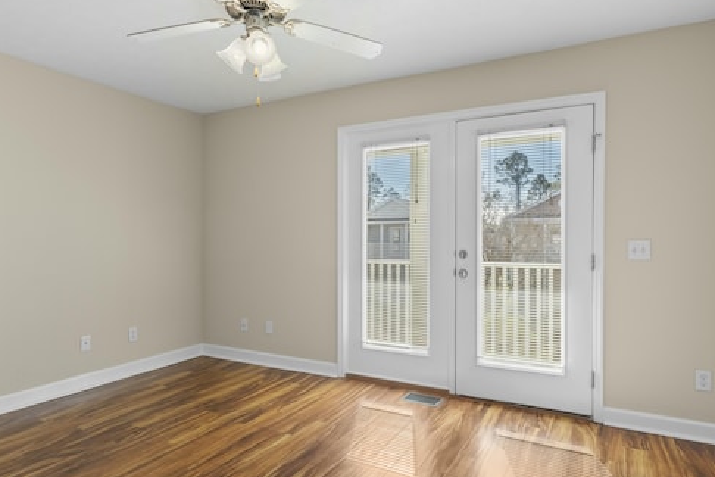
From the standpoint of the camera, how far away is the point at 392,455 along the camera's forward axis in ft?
8.63

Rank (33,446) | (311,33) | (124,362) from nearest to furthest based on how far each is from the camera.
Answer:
(311,33)
(33,446)
(124,362)

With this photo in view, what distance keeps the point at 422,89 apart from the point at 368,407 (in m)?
2.46

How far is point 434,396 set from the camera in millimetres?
3538

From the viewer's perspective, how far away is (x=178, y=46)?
3092 millimetres

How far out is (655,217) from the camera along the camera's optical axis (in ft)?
9.35

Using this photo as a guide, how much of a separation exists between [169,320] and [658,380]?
404cm

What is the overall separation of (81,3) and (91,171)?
166 cm

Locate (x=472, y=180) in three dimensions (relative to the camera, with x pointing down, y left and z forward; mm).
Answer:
(-442, -874, 3454)

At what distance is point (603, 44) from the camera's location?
2979 mm

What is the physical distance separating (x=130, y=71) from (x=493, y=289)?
3.24 meters

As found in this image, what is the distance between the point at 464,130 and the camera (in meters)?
3.48

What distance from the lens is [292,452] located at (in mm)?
2674

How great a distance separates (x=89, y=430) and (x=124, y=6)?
2583 millimetres

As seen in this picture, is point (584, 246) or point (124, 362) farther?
point (124, 362)

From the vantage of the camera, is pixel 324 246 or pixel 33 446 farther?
pixel 324 246

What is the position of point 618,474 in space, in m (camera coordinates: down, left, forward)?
(1.21, -1.34, 2.39)

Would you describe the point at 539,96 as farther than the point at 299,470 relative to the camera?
Yes

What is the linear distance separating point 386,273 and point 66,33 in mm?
2788

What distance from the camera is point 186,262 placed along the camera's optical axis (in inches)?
185

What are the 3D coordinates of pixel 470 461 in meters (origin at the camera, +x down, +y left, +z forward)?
(1.22, -0.62, 2.56)

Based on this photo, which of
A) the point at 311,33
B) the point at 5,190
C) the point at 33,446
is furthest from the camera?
the point at 5,190

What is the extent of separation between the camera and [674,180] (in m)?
2.79
